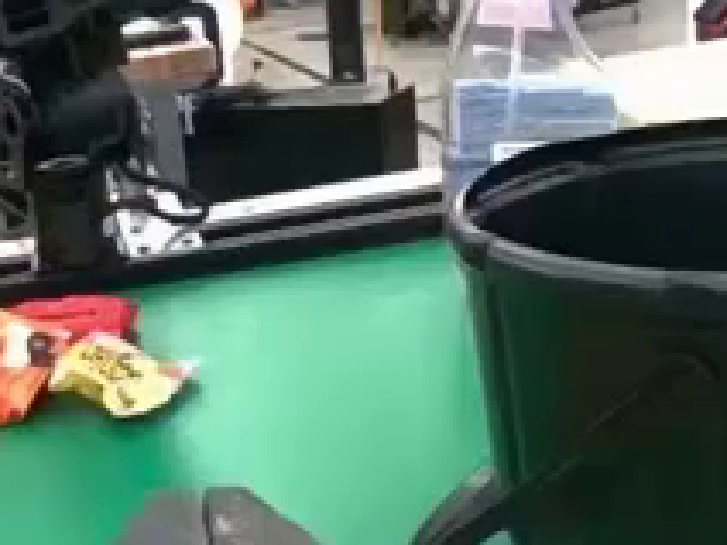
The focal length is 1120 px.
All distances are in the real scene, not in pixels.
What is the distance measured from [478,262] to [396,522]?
0.478 feet

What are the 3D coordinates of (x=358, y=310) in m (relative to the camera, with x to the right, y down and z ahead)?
(-0.006, 0.022, 0.671)

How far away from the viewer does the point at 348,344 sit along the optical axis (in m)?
0.62

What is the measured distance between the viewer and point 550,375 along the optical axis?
1.077 ft

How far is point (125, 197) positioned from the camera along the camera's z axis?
2.532ft

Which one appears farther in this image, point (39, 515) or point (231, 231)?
point (231, 231)

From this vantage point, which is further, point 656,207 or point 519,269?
point 656,207

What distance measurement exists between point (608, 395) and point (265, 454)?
0.716 feet

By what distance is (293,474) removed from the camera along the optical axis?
0.48m

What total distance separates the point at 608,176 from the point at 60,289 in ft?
1.36

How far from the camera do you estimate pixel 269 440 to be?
51.4cm

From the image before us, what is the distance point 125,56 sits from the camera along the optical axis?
704 millimetres

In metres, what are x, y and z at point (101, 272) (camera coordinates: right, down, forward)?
(-0.176, -0.001, 0.737)

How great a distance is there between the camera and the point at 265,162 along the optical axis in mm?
2675

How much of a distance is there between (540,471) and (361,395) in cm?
21.1

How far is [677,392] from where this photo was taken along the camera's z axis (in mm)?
304

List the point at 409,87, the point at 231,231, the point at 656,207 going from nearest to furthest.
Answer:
the point at 656,207
the point at 231,231
the point at 409,87

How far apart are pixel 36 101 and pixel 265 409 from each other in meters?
0.27

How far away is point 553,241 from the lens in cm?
41.9

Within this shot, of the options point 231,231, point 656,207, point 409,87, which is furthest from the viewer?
point 409,87

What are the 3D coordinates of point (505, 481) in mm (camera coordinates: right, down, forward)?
(43, 67, 373)
